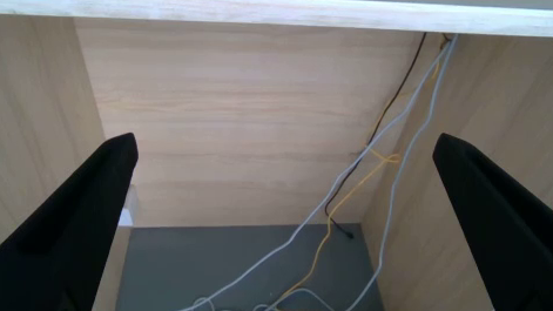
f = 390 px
[INFO] farther from lens, pixel column 278, row 254 or pixel column 452, row 103: Pixel column 278, row 254.
[INFO] further back: pixel column 343, row 86 or pixel column 269, row 284: Pixel column 269, row 284.
[INFO] measured depth of pixel column 321, row 87: 890 mm.
[INFO] pixel column 396, row 177 or pixel column 388, row 2 in front: Pixel column 388, row 2.
